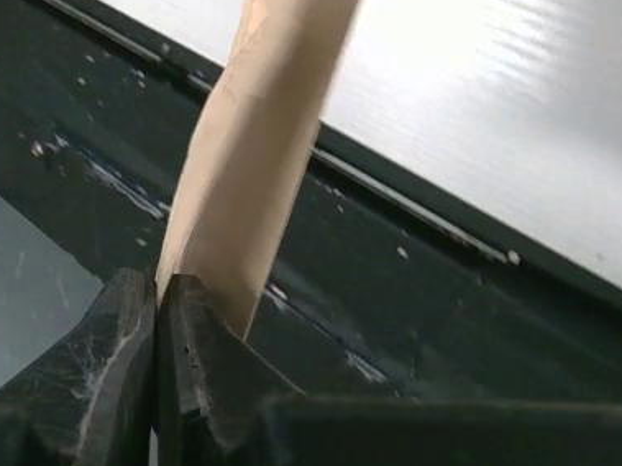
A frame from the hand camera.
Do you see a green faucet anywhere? no
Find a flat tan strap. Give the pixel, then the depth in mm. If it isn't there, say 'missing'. [283, 107], 136 millimetres
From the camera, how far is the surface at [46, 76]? 360 millimetres
